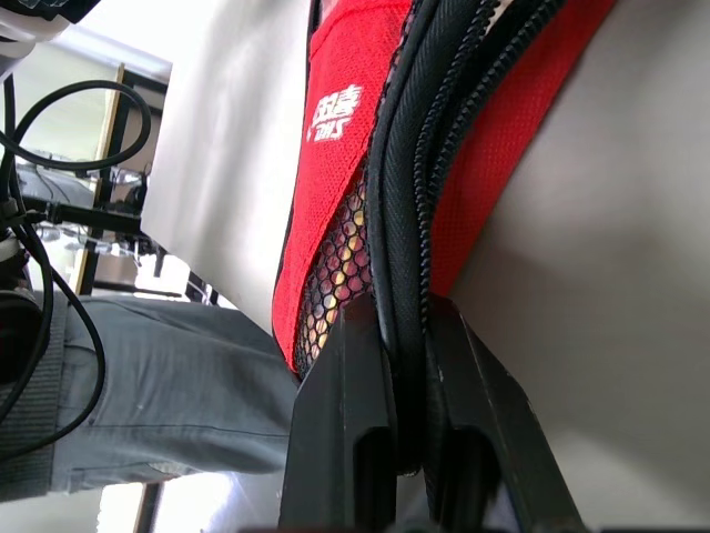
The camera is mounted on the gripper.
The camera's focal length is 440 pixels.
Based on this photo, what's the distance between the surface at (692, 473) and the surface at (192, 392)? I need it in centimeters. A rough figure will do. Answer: 65 centimeters
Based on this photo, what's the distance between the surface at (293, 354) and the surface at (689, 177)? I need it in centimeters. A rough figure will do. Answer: 10 centimeters
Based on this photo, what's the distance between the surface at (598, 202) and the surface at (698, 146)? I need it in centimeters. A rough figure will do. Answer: 2 centimeters
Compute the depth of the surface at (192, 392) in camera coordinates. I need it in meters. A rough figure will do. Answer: 0.64 meters
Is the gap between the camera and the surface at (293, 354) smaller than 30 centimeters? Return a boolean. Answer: true
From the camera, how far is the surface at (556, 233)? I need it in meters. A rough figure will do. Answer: 0.10 meters
